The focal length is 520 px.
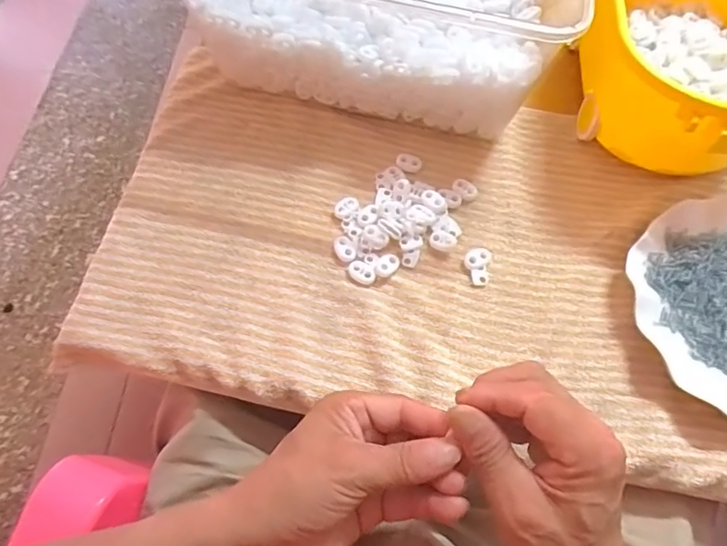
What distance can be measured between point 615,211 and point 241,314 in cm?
31.7

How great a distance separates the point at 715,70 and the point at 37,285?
100.9cm

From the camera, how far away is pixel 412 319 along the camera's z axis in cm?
39.0

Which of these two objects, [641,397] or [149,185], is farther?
[149,185]

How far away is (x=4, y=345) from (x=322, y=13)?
2.540 ft

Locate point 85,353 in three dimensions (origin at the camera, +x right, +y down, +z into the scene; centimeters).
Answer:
(-20.2, 5.9, 37.5)

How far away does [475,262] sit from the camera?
0.408 metres

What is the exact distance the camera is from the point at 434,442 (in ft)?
0.928

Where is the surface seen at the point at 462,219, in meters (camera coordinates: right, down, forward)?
(0.082, -0.044, 0.427)

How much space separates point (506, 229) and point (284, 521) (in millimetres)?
282

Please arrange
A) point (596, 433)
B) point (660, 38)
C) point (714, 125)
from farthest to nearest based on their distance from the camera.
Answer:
point (660, 38) > point (714, 125) > point (596, 433)

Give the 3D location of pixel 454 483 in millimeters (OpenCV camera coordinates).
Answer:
(49, 114, 279)

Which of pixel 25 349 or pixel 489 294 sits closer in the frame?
pixel 489 294

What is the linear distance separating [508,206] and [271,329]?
0.221 m

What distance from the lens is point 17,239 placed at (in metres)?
0.953

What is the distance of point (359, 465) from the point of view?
0.881 feet

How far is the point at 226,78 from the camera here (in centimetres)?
45.8

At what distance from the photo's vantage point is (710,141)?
36.6 cm

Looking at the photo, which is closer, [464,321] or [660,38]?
[464,321]

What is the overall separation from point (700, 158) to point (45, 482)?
0.508 m

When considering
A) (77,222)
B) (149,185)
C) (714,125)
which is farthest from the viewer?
(77,222)

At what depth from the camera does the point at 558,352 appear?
1.266ft

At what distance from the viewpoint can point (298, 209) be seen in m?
0.430
